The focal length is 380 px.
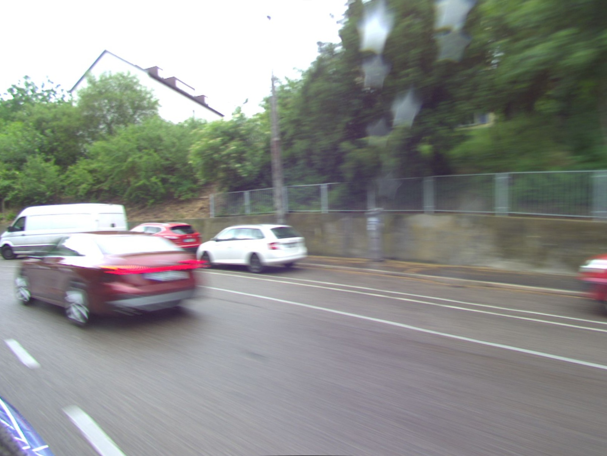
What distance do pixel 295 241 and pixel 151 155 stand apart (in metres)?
14.8

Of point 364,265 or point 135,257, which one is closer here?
point 135,257

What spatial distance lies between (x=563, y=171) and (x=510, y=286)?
3877mm

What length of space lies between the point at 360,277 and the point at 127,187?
69.1 ft

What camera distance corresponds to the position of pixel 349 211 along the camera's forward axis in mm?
14676

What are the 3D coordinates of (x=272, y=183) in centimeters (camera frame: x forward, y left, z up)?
(1987, 164, 227)

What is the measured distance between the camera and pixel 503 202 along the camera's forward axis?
11406mm

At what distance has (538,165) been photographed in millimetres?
11712

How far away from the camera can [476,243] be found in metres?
10.9

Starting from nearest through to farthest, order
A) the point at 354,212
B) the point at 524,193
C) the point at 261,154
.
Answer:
the point at 524,193, the point at 354,212, the point at 261,154

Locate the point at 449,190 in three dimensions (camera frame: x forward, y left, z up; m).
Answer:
(13.17, -5.13, 1.28)

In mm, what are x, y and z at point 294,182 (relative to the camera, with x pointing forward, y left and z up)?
(18556, 421, 2148)

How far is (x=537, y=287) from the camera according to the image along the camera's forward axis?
7.89 meters

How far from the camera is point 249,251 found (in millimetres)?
11693

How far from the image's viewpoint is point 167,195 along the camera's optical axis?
24131mm

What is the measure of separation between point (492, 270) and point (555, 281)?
1876mm

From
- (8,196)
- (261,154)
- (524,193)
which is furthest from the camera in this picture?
(8,196)

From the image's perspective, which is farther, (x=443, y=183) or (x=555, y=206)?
(x=443, y=183)

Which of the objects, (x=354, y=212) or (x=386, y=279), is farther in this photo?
(x=354, y=212)

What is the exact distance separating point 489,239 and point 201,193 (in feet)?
58.7

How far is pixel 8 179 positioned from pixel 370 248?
86.0 feet

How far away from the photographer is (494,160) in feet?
46.4

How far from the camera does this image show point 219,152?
18099 mm
